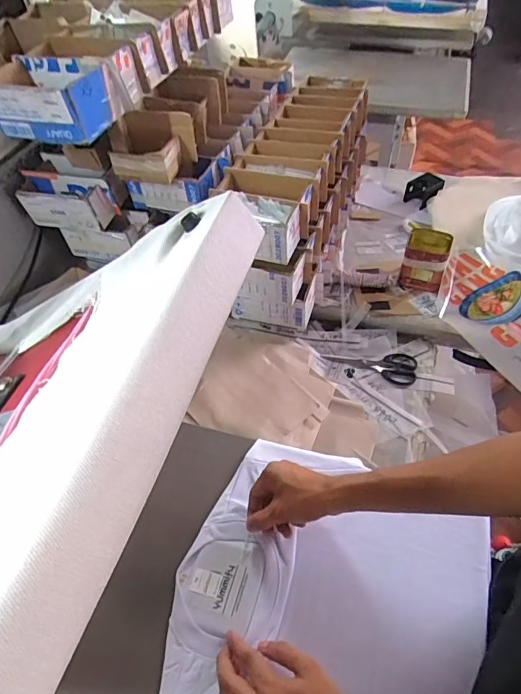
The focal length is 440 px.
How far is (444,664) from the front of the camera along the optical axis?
44.5cm

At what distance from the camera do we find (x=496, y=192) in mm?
1100

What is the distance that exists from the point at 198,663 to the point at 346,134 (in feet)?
3.11

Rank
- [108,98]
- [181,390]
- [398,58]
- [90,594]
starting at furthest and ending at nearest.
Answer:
[398,58] > [108,98] > [181,390] > [90,594]

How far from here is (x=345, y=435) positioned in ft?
2.48

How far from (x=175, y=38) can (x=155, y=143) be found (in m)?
0.19

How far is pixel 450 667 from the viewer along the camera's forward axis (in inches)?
17.42

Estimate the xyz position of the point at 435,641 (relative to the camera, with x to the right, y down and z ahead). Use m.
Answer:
(0.194, 0.325, 0.460)

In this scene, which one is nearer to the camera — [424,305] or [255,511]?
[255,511]

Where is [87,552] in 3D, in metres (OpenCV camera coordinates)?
(-0.074, 0.089, 0.190)

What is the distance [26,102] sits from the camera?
0.65 metres

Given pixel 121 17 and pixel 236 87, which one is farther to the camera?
pixel 236 87

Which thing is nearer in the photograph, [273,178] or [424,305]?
[273,178]

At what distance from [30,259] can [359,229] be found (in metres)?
0.73

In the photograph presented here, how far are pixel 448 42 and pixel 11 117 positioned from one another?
147.4cm

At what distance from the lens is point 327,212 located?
0.87 metres

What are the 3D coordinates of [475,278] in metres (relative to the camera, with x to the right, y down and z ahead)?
(0.465, -0.146, 0.935)

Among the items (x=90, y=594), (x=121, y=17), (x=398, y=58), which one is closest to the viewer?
(x=90, y=594)

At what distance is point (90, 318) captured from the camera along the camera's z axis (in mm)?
317

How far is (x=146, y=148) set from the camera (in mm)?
841

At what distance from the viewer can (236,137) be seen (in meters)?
0.91

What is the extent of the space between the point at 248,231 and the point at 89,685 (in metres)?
0.48

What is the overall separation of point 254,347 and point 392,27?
1.27m
